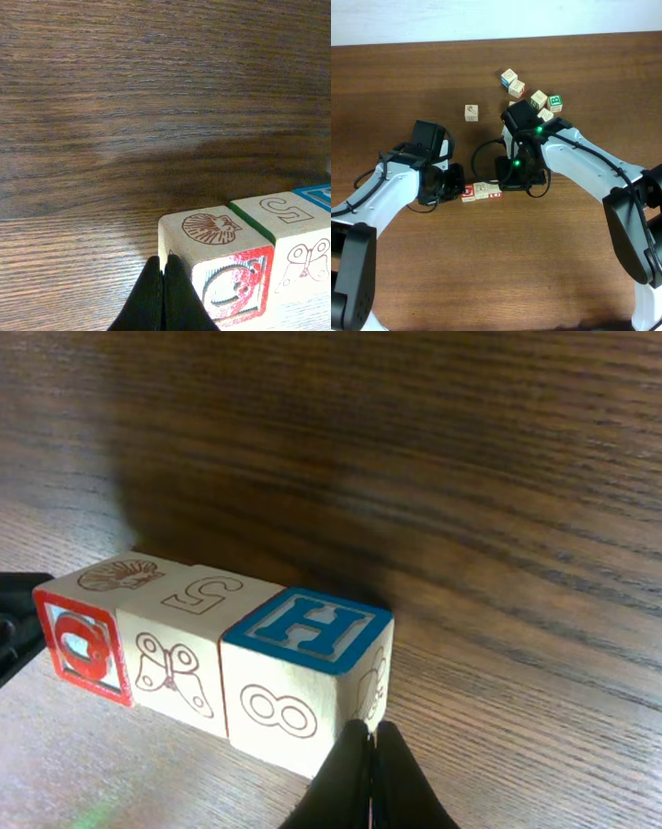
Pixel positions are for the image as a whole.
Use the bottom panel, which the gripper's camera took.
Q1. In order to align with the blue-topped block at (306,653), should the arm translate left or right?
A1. left

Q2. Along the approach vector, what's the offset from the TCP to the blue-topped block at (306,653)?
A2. 0.3 inches

